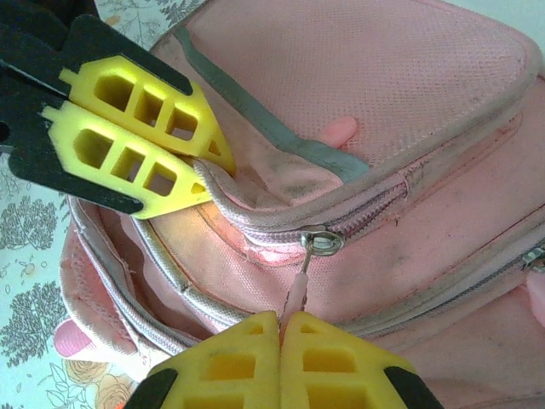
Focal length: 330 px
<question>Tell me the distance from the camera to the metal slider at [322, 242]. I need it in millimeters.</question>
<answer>Approximately 110 mm</answer>
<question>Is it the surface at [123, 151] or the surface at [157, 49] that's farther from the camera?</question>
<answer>The surface at [157, 49]</answer>
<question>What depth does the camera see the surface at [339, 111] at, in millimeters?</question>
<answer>Approximately 137 mm</answer>
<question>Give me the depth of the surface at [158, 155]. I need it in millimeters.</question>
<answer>Approximately 113 mm</answer>
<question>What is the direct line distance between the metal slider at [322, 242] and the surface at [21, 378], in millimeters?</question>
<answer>Approximately 261 mm</answer>
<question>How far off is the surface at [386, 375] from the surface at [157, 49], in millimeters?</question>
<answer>Approximately 210 mm</answer>
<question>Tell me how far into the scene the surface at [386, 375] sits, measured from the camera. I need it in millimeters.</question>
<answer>Approximately 60 mm</answer>
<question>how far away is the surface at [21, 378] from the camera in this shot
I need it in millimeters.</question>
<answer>Approximately 237 mm</answer>
